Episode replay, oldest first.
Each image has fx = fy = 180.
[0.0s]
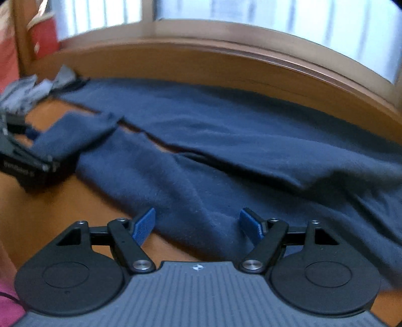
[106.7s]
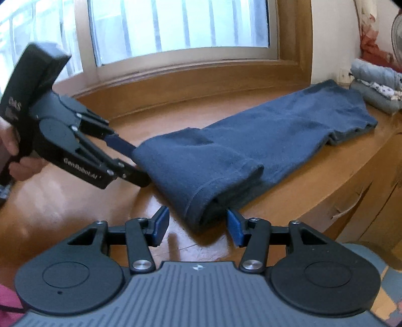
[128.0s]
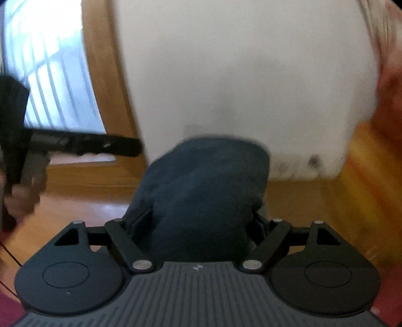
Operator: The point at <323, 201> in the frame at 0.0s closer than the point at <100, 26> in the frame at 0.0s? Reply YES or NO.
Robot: YES
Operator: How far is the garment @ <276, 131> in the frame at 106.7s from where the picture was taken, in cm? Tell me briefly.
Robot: The camera is 26.0 centimetres from the garment @ <276, 131> in the frame at 106.7s.
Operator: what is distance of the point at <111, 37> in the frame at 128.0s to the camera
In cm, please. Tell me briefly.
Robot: Somewhere near 31.6 centimetres.
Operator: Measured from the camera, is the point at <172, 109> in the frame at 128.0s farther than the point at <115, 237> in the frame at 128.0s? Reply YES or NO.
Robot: YES
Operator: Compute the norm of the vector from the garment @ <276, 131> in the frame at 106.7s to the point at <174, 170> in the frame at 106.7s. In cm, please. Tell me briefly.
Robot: 18.2 centimetres or so.
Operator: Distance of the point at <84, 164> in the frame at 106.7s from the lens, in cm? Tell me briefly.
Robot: About 13.2 centimetres.
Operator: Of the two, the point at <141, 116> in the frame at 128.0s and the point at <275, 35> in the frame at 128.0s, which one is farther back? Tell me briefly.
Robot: The more distant is the point at <141, 116> in the frame at 128.0s.
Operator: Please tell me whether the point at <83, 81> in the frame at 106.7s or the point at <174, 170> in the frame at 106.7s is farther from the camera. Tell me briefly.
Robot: The farther one is the point at <83, 81> in the frame at 106.7s.
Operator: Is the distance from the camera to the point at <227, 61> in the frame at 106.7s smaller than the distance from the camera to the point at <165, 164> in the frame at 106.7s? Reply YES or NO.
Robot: NO
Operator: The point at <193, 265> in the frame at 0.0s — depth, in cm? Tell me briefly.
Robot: Somewhere near 5.6 centimetres.
